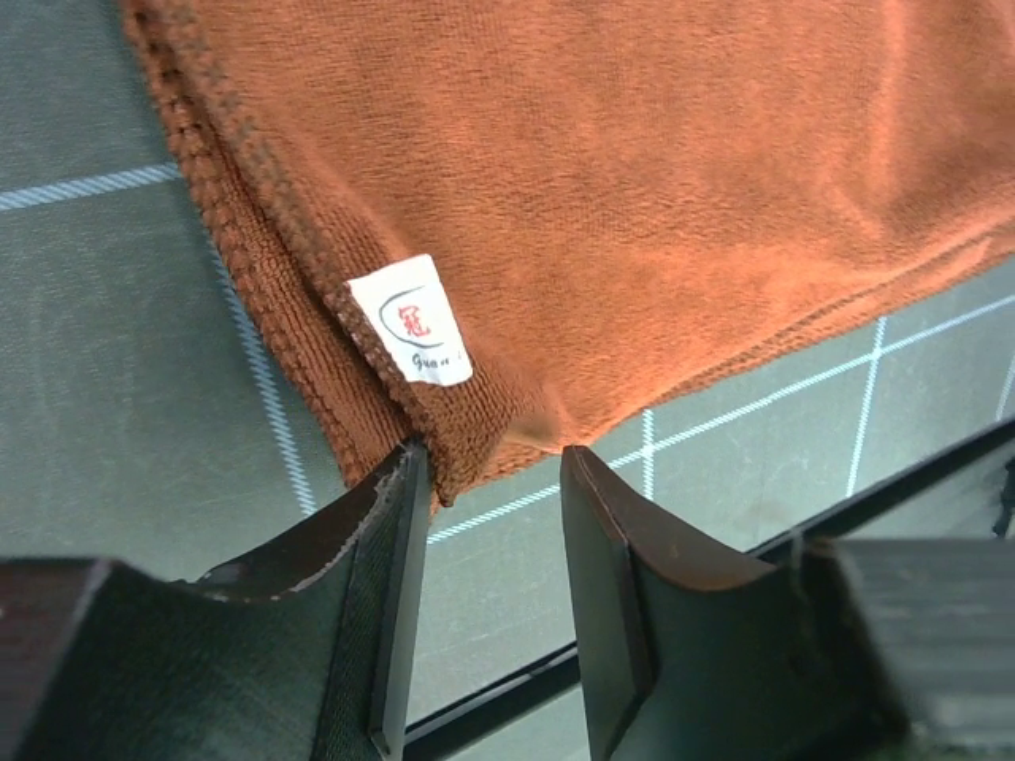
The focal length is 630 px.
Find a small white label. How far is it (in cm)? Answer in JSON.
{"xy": [403, 300], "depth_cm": 13.4}
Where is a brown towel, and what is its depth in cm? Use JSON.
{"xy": [657, 194], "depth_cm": 15.9}
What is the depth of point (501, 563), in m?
0.195
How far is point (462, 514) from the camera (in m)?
0.180
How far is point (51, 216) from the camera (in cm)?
11.1
